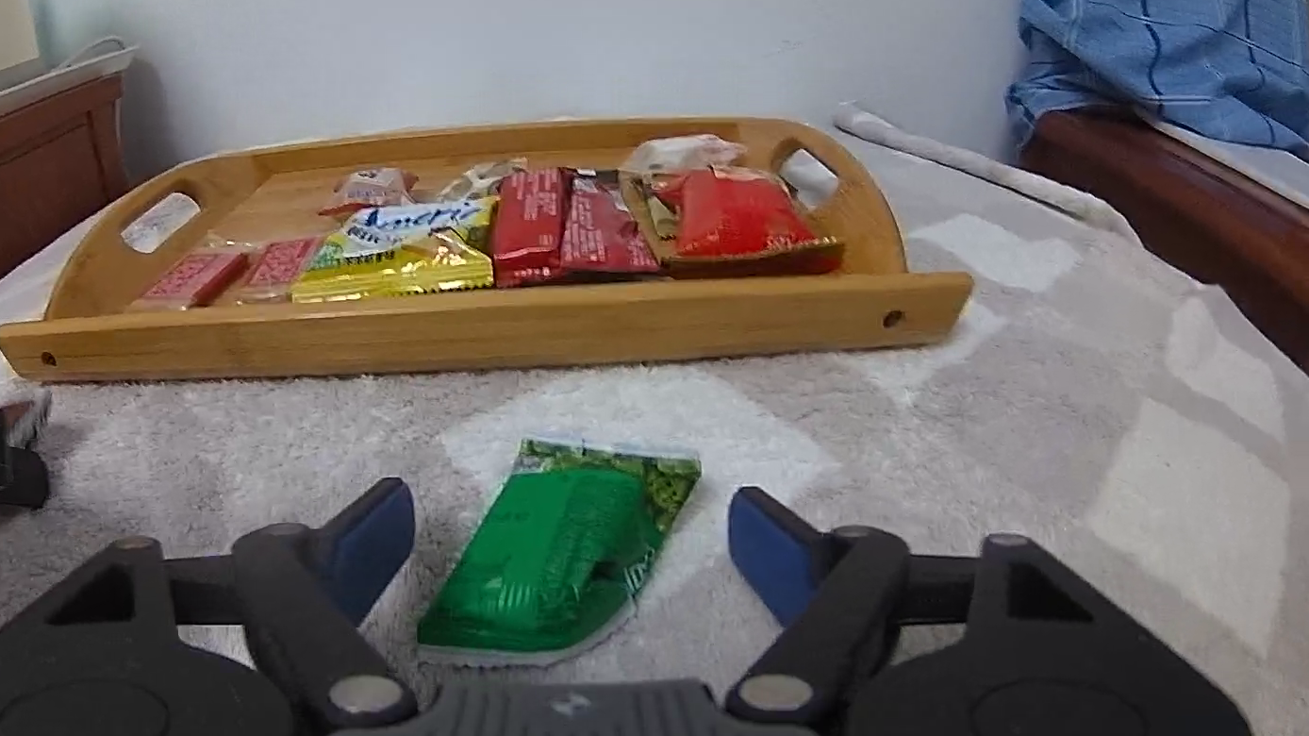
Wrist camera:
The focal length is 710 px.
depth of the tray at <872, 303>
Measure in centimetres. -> 22.0
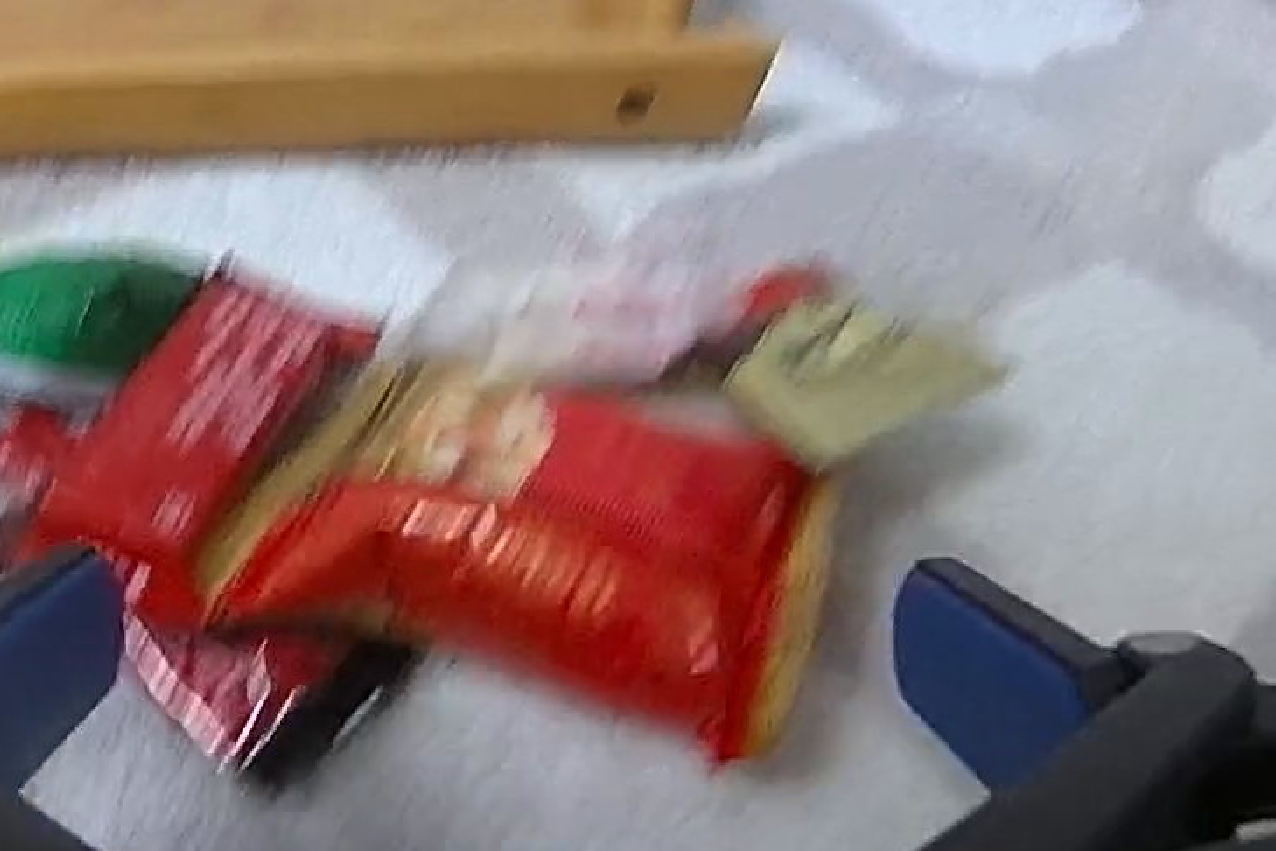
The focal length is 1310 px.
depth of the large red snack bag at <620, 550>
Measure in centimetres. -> 18.1
